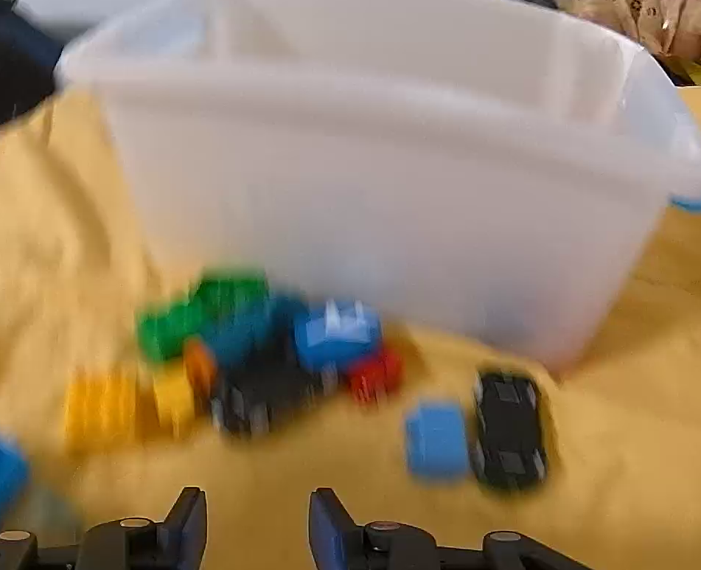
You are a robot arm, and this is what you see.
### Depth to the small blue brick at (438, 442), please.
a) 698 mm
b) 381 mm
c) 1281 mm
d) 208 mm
d

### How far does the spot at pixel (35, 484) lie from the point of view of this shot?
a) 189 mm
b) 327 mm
a

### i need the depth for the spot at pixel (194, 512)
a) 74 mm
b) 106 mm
b

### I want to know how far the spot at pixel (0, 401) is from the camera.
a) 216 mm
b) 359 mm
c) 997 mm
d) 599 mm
a

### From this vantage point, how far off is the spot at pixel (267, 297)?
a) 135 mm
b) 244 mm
b

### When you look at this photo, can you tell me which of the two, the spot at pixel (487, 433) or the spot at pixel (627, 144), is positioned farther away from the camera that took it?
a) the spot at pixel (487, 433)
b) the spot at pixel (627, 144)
a

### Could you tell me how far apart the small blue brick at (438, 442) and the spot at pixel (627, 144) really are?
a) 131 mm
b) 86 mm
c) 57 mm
a

